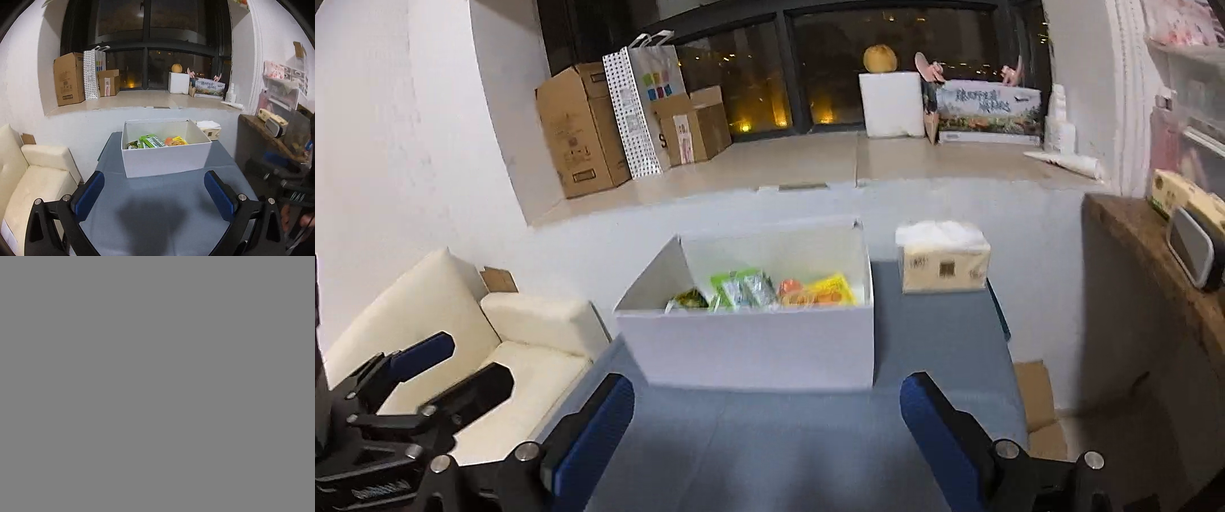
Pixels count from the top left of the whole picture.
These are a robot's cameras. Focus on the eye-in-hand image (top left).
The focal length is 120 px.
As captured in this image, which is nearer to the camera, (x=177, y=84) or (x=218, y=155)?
(x=218, y=155)

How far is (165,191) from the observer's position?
0.341 m

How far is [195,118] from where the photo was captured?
68.6 cm

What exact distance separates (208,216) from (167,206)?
0.403ft

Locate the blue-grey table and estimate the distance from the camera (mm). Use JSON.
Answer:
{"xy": [158, 196], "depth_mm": 324}

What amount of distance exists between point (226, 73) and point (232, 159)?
3.024 feet

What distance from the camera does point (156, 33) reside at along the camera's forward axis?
0.826 m

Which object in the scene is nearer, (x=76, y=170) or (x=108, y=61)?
(x=76, y=170)

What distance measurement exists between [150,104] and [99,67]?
0.590 metres

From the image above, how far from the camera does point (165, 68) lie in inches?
40.21

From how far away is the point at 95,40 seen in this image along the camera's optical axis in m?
0.815

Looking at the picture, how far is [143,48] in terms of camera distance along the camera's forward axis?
2.893 feet

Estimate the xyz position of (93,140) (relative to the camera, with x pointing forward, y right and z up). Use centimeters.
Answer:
(69.9, -39.8, -2.4)

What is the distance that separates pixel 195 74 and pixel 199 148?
39.28 inches

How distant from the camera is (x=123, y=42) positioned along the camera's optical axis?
0.823 meters

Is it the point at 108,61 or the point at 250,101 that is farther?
the point at 108,61

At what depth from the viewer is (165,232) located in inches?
9.00

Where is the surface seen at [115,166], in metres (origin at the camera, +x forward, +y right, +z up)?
(0.422, -0.148, -0.111)
